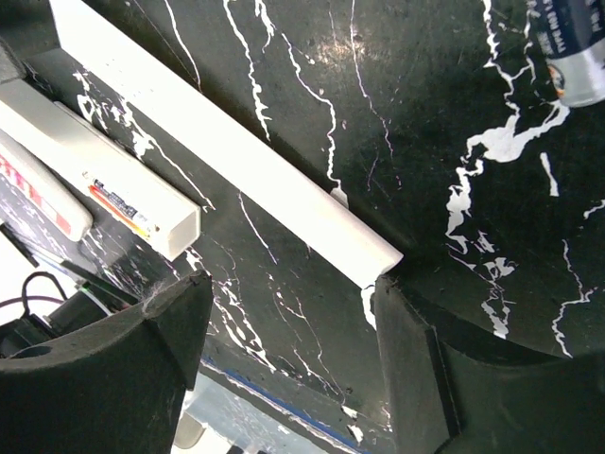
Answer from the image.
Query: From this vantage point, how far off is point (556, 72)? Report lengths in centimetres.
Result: 6.9cm
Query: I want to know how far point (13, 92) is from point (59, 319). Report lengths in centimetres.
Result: 35.4cm
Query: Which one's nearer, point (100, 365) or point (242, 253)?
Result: point (100, 365)
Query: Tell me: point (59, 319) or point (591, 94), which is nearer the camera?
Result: point (591, 94)
